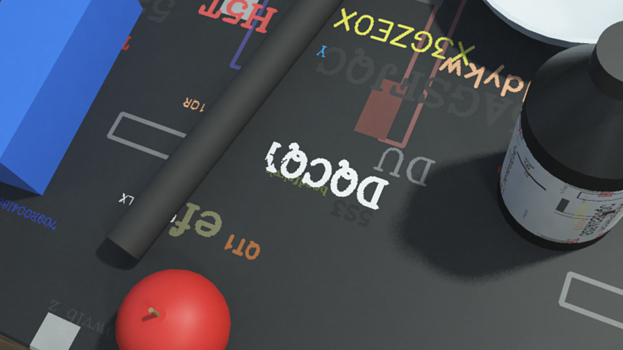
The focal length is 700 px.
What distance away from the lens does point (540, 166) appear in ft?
1.048

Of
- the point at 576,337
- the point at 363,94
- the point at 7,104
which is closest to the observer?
the point at 576,337

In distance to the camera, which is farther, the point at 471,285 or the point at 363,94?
the point at 363,94

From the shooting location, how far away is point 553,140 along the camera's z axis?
0.302 metres

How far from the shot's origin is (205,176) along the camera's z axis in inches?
16.78

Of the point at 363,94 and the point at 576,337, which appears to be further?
the point at 363,94

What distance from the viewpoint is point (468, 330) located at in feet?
1.245

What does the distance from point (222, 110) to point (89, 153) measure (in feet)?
0.322

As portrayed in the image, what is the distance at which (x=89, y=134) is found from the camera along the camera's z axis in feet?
1.503

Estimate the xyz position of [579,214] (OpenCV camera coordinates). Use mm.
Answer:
(130, 19, 338)

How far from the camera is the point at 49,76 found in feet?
1.369

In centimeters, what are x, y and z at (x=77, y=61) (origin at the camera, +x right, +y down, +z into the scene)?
(-14.8, -7.2, 43.9)

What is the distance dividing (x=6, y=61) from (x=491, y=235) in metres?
0.308

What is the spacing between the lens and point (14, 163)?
410mm

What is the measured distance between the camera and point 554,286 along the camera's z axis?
0.384m

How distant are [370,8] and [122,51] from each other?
17.4cm

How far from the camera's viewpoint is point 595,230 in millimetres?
360

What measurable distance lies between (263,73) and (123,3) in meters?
0.117

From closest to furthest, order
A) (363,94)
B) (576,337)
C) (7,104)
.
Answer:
(576,337), (7,104), (363,94)

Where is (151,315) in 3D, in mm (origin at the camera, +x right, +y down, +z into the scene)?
(-80, 70, 346)

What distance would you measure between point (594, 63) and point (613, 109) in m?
0.022

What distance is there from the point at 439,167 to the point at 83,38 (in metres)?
0.237

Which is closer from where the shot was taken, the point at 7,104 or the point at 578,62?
the point at 578,62
